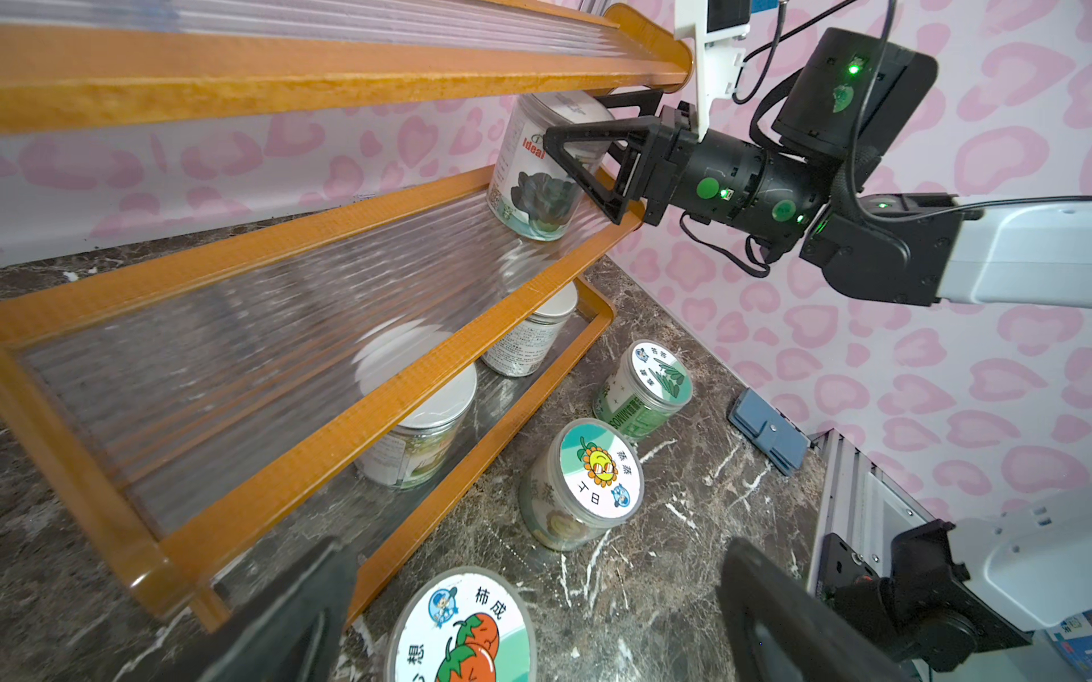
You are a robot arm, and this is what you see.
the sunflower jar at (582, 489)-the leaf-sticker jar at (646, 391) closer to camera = sunflower jar
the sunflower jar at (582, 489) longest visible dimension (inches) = 4.5
